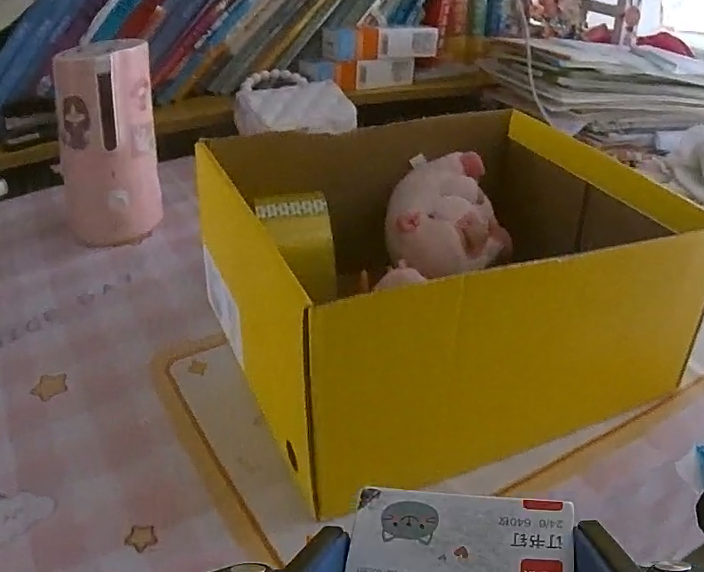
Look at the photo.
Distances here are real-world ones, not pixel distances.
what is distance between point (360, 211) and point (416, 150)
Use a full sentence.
The Euclidean distance from point (360, 211) to point (416, 150) measures 5.8 cm.
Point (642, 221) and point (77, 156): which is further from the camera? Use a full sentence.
Between point (642, 221) and point (77, 156), the greater distance from the camera belongs to point (77, 156).
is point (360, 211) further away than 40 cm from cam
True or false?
True
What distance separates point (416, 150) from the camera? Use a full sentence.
The range from the camera to point (416, 150) is 46.8 cm.
